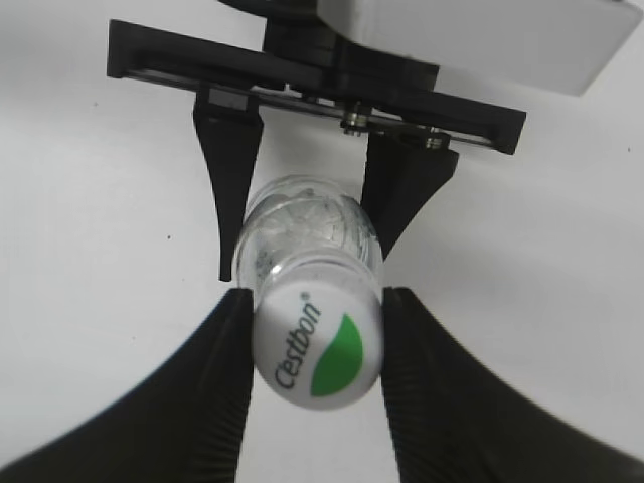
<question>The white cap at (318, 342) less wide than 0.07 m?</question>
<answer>yes</answer>
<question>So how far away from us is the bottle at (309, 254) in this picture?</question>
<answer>0.121 m</answer>
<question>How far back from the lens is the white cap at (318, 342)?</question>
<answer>0.106 m</answer>
